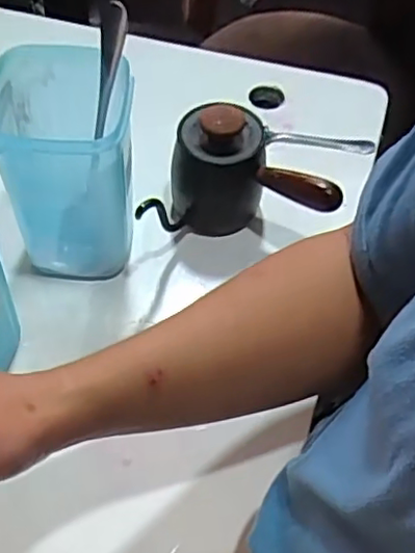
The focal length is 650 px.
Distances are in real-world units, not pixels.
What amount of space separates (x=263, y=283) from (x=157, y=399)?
9.5cm

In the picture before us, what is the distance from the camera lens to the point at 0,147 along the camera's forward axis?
430 mm

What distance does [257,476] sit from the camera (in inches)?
17.81

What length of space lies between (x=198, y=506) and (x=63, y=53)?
1.098 ft

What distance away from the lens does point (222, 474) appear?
45.3 cm

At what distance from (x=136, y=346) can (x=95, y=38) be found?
1.685 ft

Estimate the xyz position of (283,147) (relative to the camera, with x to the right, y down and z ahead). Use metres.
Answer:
(0.070, -0.117, 0.654)

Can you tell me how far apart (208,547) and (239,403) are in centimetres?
12.1

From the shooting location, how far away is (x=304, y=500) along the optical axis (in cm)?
32.4

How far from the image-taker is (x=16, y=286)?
0.53m

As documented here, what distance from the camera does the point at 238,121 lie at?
21.09 inches

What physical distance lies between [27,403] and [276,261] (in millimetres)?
176

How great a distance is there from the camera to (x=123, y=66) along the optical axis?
47.7 centimetres

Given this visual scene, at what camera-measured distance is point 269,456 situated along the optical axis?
46.3 centimetres

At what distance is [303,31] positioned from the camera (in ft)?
3.57

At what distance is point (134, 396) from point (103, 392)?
0.02 metres

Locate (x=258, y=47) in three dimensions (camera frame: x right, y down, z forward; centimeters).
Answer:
(7.4, -34.1, 107.8)

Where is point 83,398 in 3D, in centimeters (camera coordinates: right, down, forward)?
(-6.2, 6.2, 31.3)
